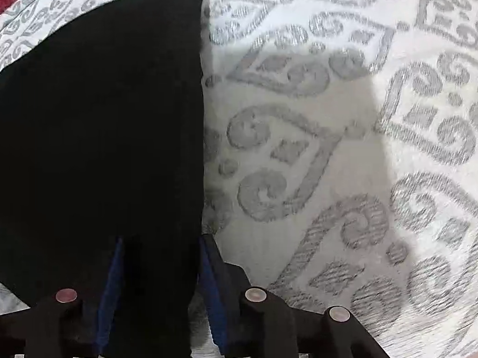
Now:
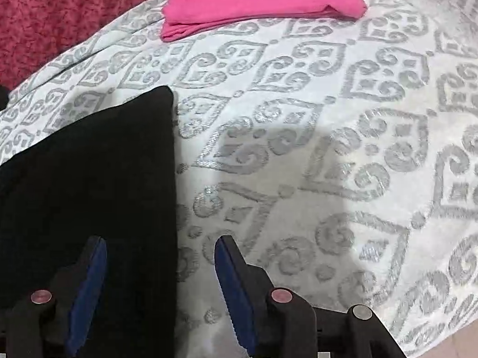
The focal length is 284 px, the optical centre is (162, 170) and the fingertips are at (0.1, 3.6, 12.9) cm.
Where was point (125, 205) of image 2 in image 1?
[136, 124]
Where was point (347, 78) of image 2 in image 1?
[420, 8]
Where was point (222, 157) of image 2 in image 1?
[268, 72]
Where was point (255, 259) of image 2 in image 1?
[309, 218]
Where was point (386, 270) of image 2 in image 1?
[463, 263]
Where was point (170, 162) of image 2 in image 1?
[196, 75]
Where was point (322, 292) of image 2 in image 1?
[390, 280]
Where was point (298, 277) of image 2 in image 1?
[366, 253]
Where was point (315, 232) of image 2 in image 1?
[390, 194]
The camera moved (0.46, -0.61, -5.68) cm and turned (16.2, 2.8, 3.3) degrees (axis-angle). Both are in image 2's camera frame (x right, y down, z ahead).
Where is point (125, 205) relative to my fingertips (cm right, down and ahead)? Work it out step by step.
In image 1: (136, 124)
Lens distortion: small
Corrected for the turn = (136, 124) rotated by (-16.2, -2.8, -3.3) degrees = (122, 207)
Parallax in x = 122 - 125 = -3 px, too small to triangulate
Estimated depth: about 22.2 cm
Right of the camera = (x - centre x) * depth / focal length = (125 - 162) * 22.2 / 284 = -2.9 cm
Down from the camera = (y - centre y) * depth / focal length = (205 - 170) * 22.2 / 284 = 2.7 cm
From the fingertips = (right, down, depth) - fingertips = (-2.9, 2.7, 22.2) - (0.1, 3.6, 12.9) = (-3.0, -0.9, 9.3) cm
Is that point where the fingertips would close? no
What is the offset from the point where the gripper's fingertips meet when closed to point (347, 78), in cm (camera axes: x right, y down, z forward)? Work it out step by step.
In image 1: (420, 8)
Lens distortion: too large to triangulate
Estimated depth: about 20.2 cm
Right of the camera: about 16.4 cm
Down from the camera: about -8.1 cm
From the fingertips = (right, down, depth) - fingertips = (16.4, -8.1, 20.2) - (0.1, 3.6, 12.9) = (16.3, -11.7, 7.3) cm
Is that point where the fingertips would close? no
